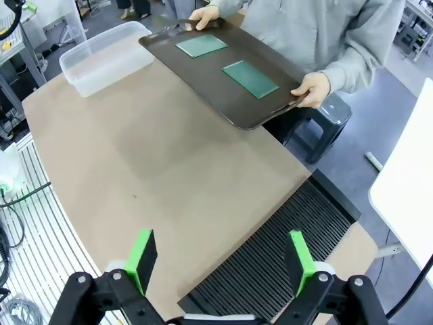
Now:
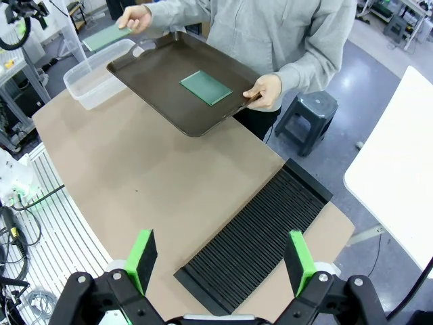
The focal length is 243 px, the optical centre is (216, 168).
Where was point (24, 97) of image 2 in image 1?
[20, 83]
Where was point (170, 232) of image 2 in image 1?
[173, 249]
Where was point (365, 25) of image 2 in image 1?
hidden
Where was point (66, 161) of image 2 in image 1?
[55, 155]
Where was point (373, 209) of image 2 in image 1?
[397, 229]
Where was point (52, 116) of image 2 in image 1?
[43, 102]
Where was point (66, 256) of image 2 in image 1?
[51, 263]
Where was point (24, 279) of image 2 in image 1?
[4, 285]
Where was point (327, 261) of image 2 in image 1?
hidden
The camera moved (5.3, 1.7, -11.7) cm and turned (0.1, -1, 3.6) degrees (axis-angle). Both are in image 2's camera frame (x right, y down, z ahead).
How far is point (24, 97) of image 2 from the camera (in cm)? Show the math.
Match in image 1: (20, 83)
Lens distortion: too large to triangulate
Depth ≈ 168.7 cm
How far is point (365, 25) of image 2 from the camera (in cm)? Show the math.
Match in image 1: hidden, so can't triangulate
Depth ≈ 285.1 cm
